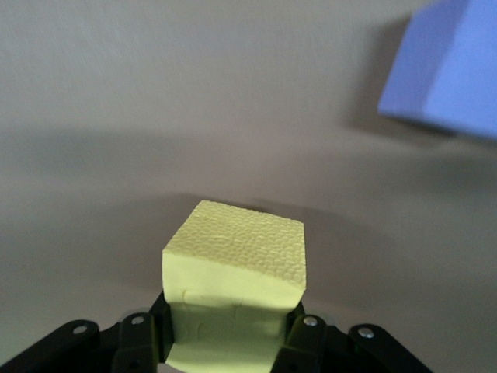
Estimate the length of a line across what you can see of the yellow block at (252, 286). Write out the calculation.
Real span: about 5.8 cm
Opposite edges: (163, 286), (304, 286)
Span in the image = 304 - 163 = 141 px
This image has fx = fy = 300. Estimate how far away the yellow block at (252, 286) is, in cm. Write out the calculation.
Distance = focal length * real span / span in the image = 300 * 5.8 / 141 = 12.3 cm
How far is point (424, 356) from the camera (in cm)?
24.7
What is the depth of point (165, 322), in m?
0.125
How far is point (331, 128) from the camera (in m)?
0.199
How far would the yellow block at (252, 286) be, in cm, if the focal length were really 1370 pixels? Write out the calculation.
Distance = focal length * real span / span in the image = 1370 * 5.8 / 141 = 56.4 cm
